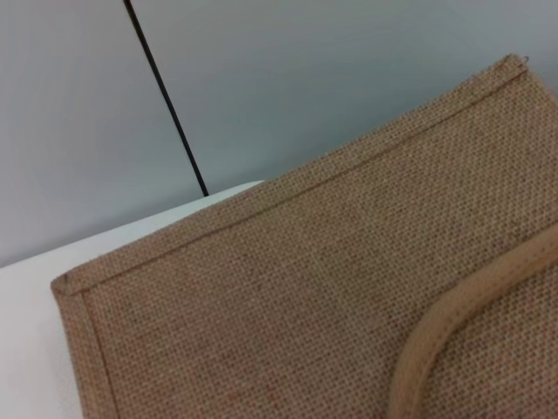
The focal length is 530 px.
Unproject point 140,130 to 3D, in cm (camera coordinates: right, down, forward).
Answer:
(-6.6, -4.1, 26.5)

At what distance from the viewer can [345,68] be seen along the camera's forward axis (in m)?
0.274

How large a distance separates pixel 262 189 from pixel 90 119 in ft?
0.289

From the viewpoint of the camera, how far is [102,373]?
21.6cm

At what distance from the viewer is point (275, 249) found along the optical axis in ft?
0.767

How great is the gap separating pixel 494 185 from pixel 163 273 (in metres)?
0.150

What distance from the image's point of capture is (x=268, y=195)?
249 millimetres

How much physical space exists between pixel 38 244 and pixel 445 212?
214 millimetres

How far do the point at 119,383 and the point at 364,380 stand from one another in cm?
9.6

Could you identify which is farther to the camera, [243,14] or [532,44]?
[532,44]

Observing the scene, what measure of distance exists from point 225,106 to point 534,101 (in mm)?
149

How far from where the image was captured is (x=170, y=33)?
23.3cm

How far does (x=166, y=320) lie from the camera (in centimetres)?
22.3

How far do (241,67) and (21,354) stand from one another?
6.70 inches

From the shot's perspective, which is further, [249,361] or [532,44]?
[532,44]

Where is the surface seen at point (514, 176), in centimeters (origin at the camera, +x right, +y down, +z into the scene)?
(10.6, -1.5, 23.5)

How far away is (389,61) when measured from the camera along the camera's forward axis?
279mm

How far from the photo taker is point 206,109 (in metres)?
0.267

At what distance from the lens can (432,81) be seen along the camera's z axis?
0.296 metres

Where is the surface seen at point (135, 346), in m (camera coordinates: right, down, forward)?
(-0.057, 0.055, 0.220)
